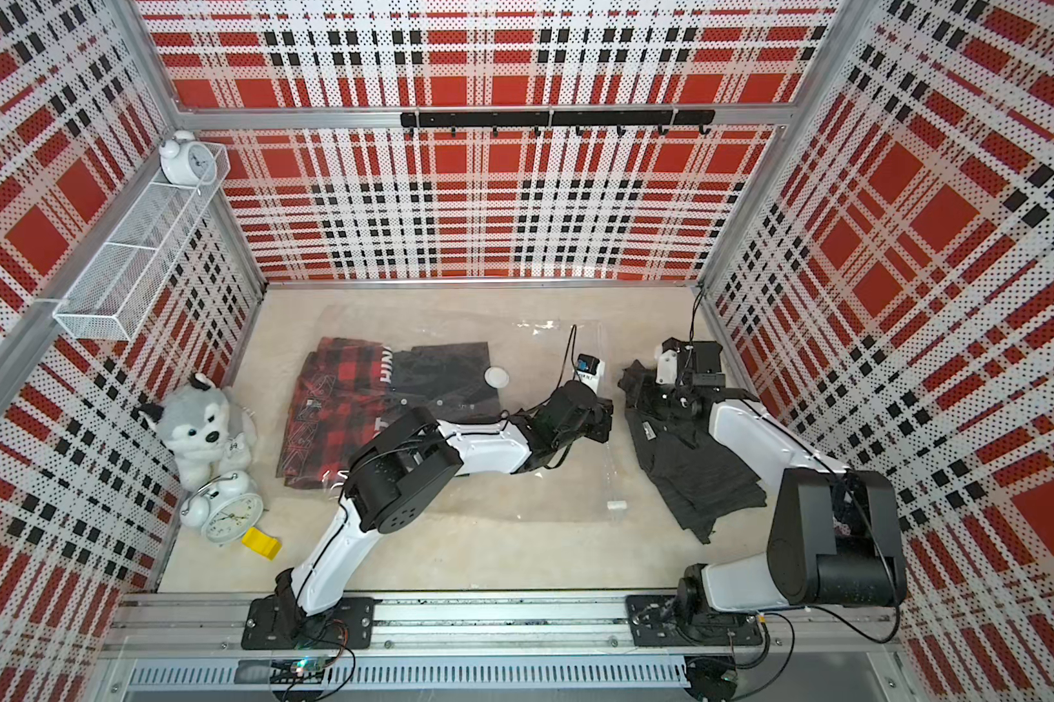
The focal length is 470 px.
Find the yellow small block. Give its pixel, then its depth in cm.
(269, 546), 80.8 cm
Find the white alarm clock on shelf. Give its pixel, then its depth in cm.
(184, 159), 81.0 cm
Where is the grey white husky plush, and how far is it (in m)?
(208, 433), 0.784 m
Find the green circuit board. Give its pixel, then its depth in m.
(307, 670), 0.708 m
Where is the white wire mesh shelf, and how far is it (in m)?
(109, 300), 0.693 m
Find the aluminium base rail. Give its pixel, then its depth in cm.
(421, 645), 74.5 cm
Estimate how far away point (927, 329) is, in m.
0.684
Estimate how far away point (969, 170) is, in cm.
62.8
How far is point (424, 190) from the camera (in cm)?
107.9
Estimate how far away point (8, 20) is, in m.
0.596
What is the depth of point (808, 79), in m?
0.871
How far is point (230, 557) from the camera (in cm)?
81.9
